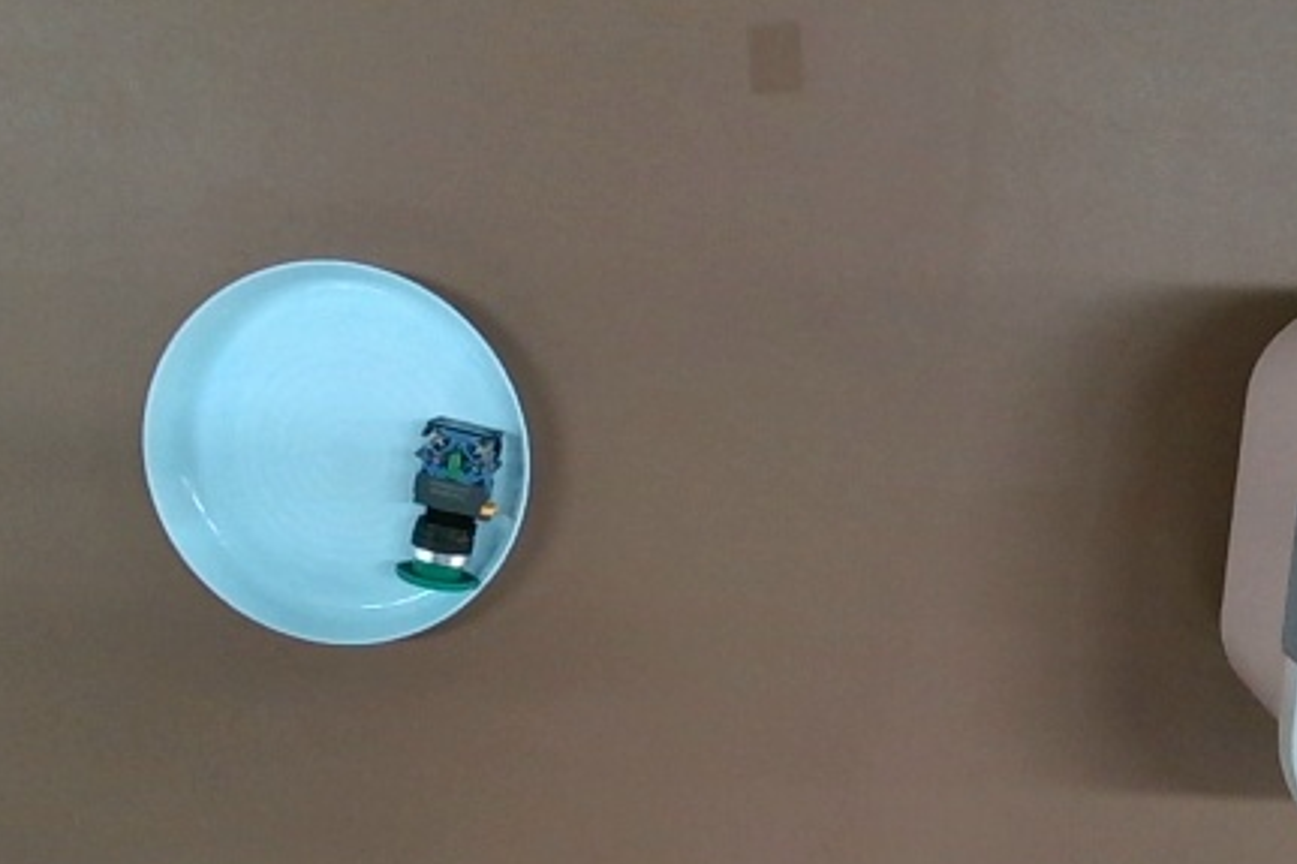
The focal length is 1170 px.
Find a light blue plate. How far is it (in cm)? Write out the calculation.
Position in the image: (299, 383)
Edge pixels: (337, 263), (337, 642)
Apparent span = 642 − 263 = 379 px
Actual span ≈ 18.2 cm
Depth = focal length × actual span ÷ apparent span = 1170 × 18.2 ÷ 379 = 56.2 cm
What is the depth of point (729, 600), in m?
0.583
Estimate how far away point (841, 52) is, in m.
0.523
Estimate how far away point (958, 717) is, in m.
0.595
